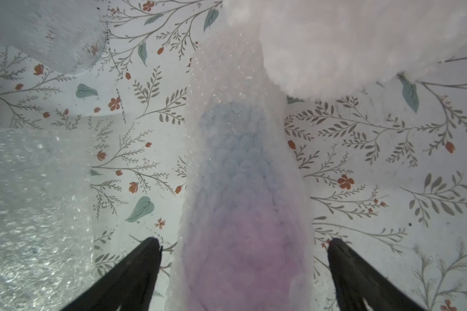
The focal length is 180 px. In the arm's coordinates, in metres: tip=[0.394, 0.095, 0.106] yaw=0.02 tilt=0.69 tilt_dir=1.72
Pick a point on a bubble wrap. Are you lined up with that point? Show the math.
Bubble wrap: pixel (42, 269)
Where the gripper would land if it went straight down: (245, 249)
Error right in the image ≈ -0.232 m
Error up in the image ≈ -0.051 m
Image right, in the arm's axes = (cos(yaw), sin(yaw)) = (cos(0.02), sin(0.02)) = (1.000, 0.020)
Image up, in the arm's axes = (-sin(yaw), cos(yaw)) = (-0.020, 1.000)
Move = error right × image right + error up × image up = -0.232 × (1.000, 0.020) + (-0.051) × (-0.020, 1.000) = (-0.231, -0.056) m
New position = tip + move = (0.394, 0.095) + (-0.231, -0.056) = (0.163, 0.039) m
Length of the move = √((-0.231)² + (-0.056)²) = 0.238 m
Lined up (within 0.02 m)? 0.238 ≥ 0.02, so no
